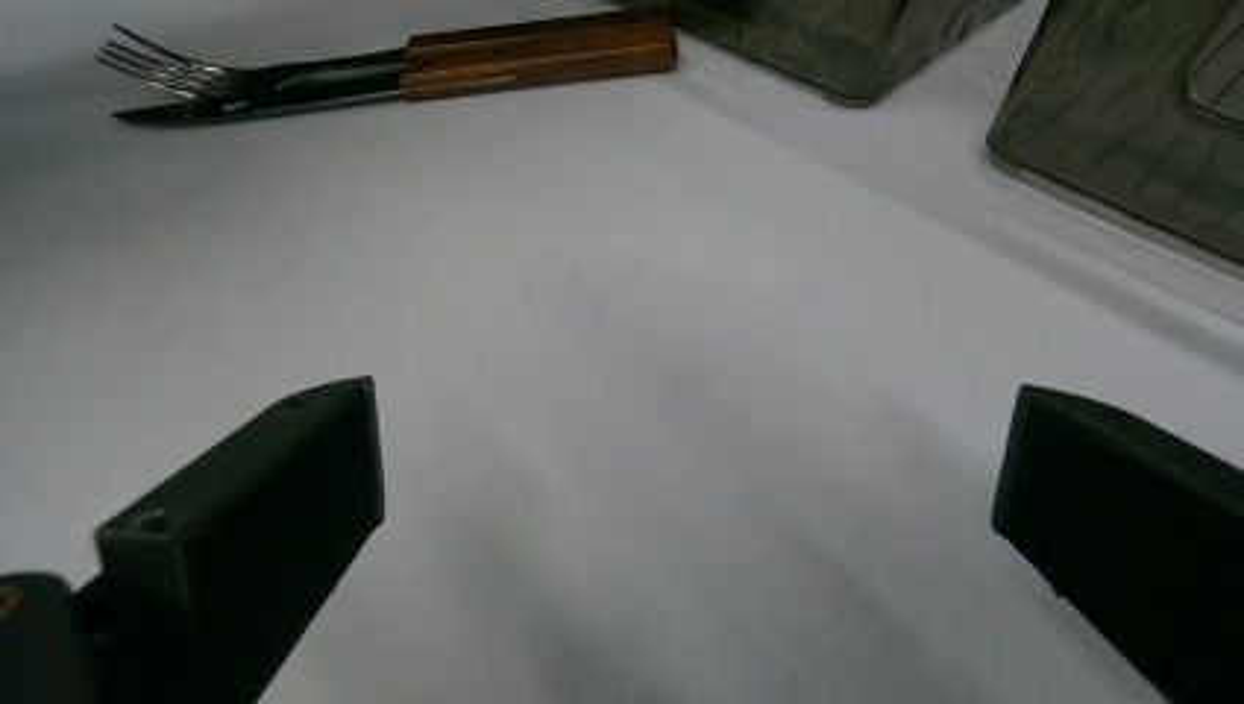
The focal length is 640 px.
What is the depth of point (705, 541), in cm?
12.5
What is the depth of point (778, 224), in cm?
17.8
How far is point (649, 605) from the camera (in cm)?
11.8
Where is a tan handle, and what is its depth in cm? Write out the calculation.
Position in the image: (605, 45)
Edge pixels: (407, 69), (672, 37)
Span in the image = √((672 − 407)² + (69 − 37)²) = 267 px
Actual span ≈ 9.4 cm
Depth = focal length × actual span / span in the image = 640 × 9.4 / 267 = 22.5 cm
